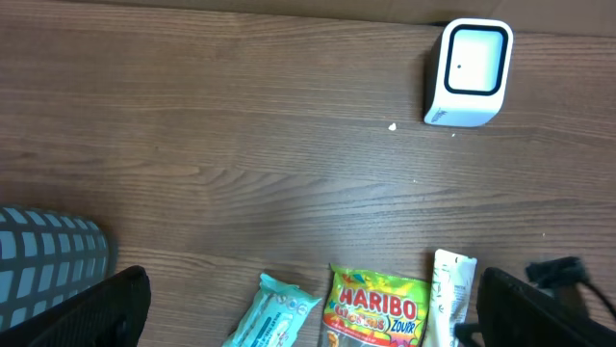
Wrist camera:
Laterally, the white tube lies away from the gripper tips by 188 mm to the right.
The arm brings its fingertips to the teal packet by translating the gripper 32 mm to the left, 249 mm down and 211 mm forward.
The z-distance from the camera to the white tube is 400 mm.
